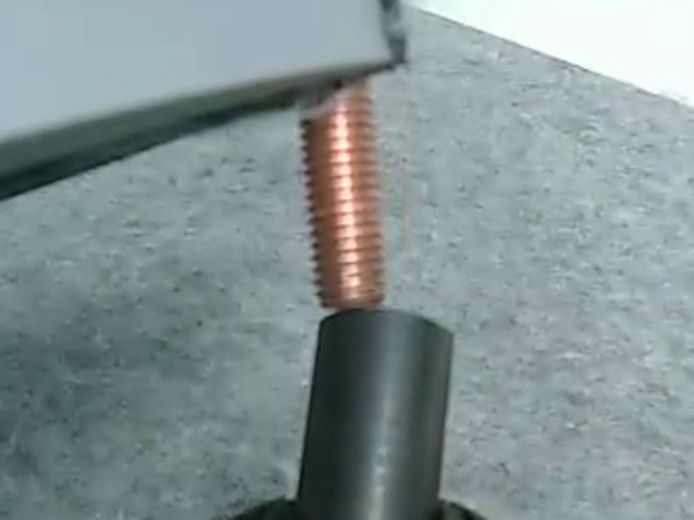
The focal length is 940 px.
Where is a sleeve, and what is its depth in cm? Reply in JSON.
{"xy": [372, 441], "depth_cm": 12.3}
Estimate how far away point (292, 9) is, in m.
0.089
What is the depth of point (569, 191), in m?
0.387
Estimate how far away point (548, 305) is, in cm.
32.5
